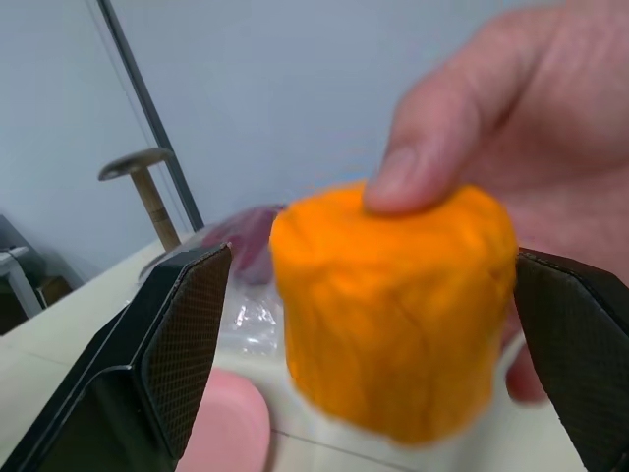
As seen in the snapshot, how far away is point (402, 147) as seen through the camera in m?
0.096

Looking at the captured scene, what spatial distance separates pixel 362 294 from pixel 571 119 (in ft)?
0.245

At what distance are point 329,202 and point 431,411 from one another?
0.054 m

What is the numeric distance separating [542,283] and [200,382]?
0.251ft

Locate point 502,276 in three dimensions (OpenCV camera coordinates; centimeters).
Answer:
(4.2, 0.9, 8.4)

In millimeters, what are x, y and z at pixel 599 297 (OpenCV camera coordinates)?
(51, 11, 68)

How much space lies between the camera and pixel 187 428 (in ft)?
0.237

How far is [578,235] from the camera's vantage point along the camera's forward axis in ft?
0.364

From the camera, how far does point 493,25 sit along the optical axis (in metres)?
0.102

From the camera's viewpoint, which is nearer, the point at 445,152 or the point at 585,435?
the point at 585,435

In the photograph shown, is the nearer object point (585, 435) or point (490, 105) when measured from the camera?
point (585, 435)

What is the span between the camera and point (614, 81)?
9.3cm

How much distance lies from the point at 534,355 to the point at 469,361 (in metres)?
0.016

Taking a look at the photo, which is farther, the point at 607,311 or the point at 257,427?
the point at 257,427

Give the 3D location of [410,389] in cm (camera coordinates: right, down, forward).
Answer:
(2.2, 3.3, 8.4)

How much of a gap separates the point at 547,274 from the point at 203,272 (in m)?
0.074

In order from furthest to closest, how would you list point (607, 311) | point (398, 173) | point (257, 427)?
point (257, 427), point (398, 173), point (607, 311)

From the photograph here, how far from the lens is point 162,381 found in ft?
0.211

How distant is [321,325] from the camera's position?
0.085 metres

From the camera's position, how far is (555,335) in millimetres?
80

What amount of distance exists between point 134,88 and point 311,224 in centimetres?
94.7

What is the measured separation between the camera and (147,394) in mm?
61

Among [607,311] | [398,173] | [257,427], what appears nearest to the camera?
[607,311]
